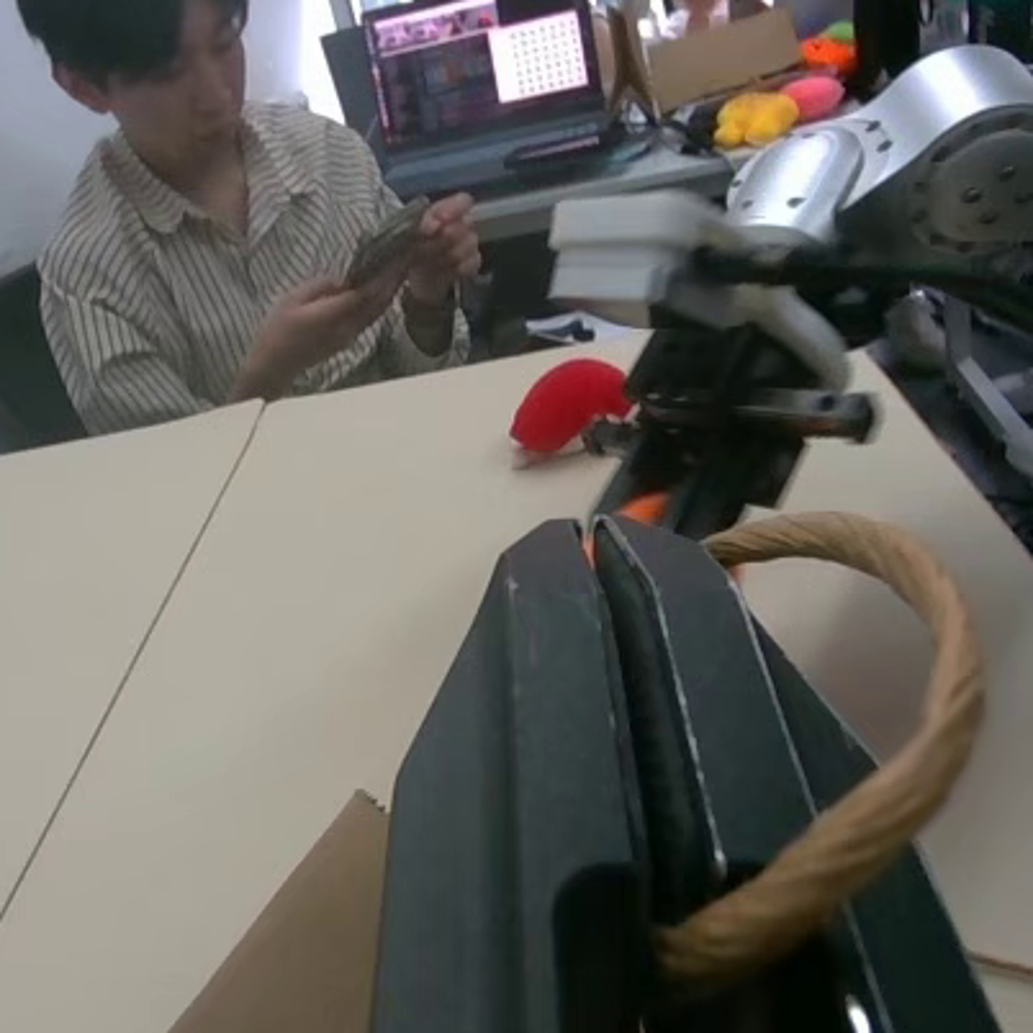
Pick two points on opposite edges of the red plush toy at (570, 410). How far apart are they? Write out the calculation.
Real span ≈ 4.0 cm
Edges: (550, 372), (582, 433)
Span in the image = √((582 - 550)² + (433 - 372)²) = 69 px
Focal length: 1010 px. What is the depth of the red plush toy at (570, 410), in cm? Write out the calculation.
Depth = focal length · real span / span in the image = 1010 · 4.0 / 69 = 58.6 cm
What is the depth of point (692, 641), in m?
0.071
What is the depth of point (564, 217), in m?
0.297
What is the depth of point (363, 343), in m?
1.085
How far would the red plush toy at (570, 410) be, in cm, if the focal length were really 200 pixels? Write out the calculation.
Depth = focal length · real span / span in the image = 200 · 4.0 / 69 = 11.6 cm
